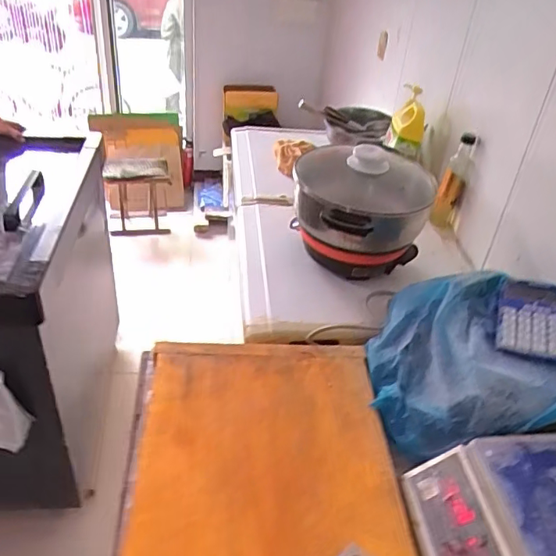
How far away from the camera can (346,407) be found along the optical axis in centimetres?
84.4

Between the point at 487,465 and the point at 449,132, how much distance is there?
105.1 centimetres

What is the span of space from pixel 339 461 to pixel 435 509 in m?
0.140

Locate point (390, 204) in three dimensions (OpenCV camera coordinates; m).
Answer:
(0.278, -0.180, 1.316)

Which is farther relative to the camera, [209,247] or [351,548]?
[209,247]

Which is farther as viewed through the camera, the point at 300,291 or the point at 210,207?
the point at 210,207

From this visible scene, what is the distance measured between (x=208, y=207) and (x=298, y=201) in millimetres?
1819

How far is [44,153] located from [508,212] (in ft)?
4.207

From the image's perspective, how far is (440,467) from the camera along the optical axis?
29.25 inches

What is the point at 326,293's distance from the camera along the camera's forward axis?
3.777 ft

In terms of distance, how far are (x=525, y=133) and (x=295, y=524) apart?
0.842 meters

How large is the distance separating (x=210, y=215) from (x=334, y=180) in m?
1.714

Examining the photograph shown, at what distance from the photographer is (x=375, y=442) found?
0.784 metres

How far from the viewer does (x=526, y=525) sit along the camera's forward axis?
0.632m

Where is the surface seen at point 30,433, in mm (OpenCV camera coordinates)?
(-573, 361, 1239)

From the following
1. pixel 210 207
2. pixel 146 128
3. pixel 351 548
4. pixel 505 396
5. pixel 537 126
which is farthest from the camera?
pixel 210 207

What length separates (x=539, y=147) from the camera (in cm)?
103.9

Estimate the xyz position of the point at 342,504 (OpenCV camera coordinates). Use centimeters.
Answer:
(8.5, 29.8, 70.5)

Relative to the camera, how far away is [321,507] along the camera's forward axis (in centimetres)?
69.8

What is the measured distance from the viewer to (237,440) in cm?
77.6

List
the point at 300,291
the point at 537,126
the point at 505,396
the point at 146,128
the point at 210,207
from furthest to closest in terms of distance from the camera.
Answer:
1. the point at 210,207
2. the point at 146,128
3. the point at 300,291
4. the point at 537,126
5. the point at 505,396

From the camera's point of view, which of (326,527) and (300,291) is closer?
(326,527)

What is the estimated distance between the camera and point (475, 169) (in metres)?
1.241
